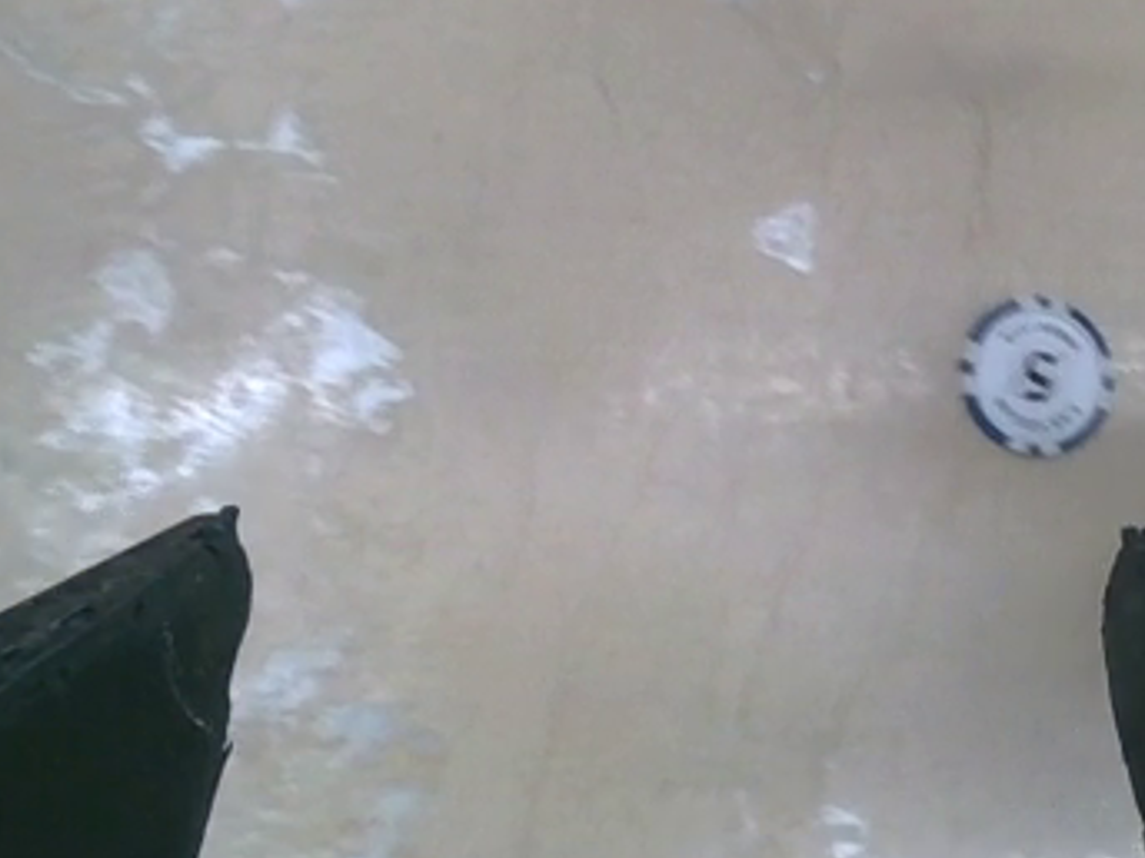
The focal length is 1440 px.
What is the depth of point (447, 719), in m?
0.331
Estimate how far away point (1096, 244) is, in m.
0.371
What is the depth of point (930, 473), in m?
0.357
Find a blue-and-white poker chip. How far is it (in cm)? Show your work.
Pixel: (1040, 360)
Opposite edges: (981, 320), (1094, 432)
Size in pixels = sqrt((1094 - 981)^2 + (432 - 320)^2) = 159 px
Actual size ≈ 4.1 cm
Depth = focal length * actual size / size in pixels = 1440 * 4.1 / 159 = 37.1 cm
